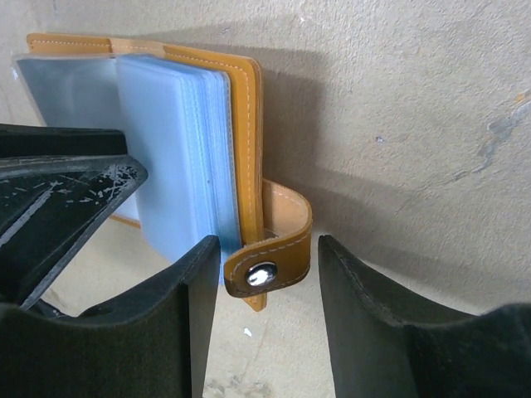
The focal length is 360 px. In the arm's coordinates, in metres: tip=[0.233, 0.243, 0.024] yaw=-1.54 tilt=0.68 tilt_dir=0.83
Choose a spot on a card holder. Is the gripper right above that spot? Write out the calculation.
Card holder: at (274, 207)
Where the gripper would land: (268, 241)
Gap right in the picture ≈ 0.001 m
Gap up in the picture ≈ 0.015 m
Picture right, in the arm's axes = (cos(yaw), sin(yaw)) = (cos(-1.54), sin(-1.54)) = (0.031, -1.000)
Picture up, in the arm's axes = (-sin(yaw), cos(yaw)) = (1.000, 0.031)
Move = gap right × picture right + gap up × picture up = 0.001 × (0.031, -1.000) + 0.015 × (1.000, 0.031) = (0.015, -0.001) m
New position = tip + move = (0.233, 0.243) + (0.015, -0.001) = (0.248, 0.242) m
Distance to move = √(0.015² + (-0.001)²) = 0.015 m
Lined up (within 0.02 m)? 0.015 < 0.02, so yes
